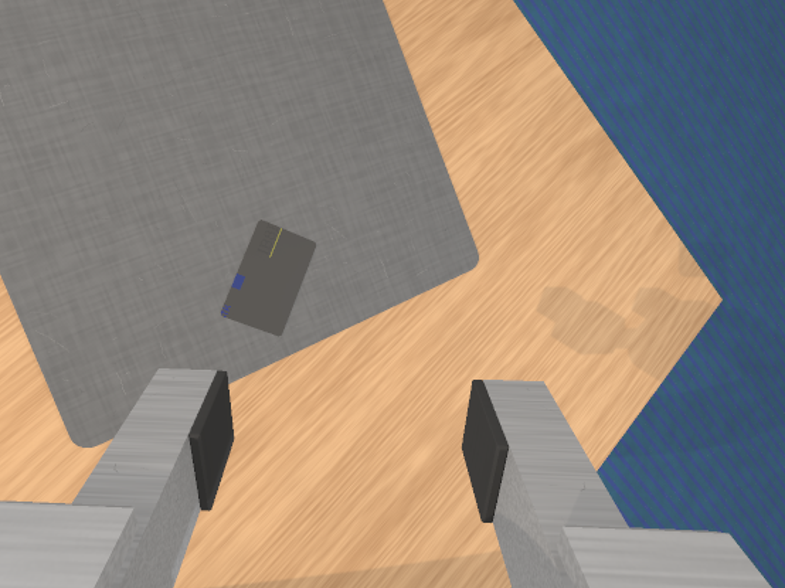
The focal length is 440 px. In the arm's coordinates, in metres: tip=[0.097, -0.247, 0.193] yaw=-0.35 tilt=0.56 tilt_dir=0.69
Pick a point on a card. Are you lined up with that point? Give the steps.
Card: at (268, 278)
Spot straight below the gripper: (252, 314)
Gap right in the picture ~ 0.012 m
Gap up in the picture ~ 0.031 m
Picture right, in the arm's axes = (cos(yaw), sin(yaw)) = (cos(-0.35), sin(-0.35)) = (0.939, -0.343)
Picture up, in the arm's axes = (-sin(yaw), cos(yaw)) = (0.343, 0.939)
Move = gap right * picture right + gap up * picture up = 0.012 * (0.939, -0.343) + 0.031 * (0.343, 0.939) = (0.022, 0.025) m
Goal = tip + move = (0.097, -0.247) + (0.022, 0.025) = (0.119, -0.222) m
Length of the move = sqrt(0.022**2 + 0.025**2) = 0.033 m
Lined up (within 0.02 m)? 0.033 >= 0.02, so no
